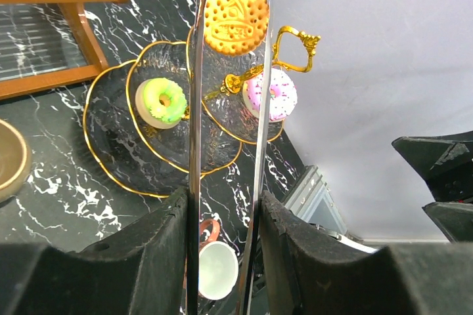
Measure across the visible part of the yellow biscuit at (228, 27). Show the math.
Physical span ≈ 3.2 cm
Endpoints: (204, 27), (267, 27)
Span in pixels = 267 − 204 = 63 px
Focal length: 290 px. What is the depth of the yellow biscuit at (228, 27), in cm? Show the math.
Distance = focal length × physical span / span in pixels = 290 × 3.2 / 63 = 14.7 cm
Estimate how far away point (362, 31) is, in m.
0.57
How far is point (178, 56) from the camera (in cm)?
40.4
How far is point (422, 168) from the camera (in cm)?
31.6
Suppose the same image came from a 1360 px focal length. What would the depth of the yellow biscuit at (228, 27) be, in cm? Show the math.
Distance = focal length × physical span / span in pixels = 1360 × 3.2 / 63 = 69.1 cm
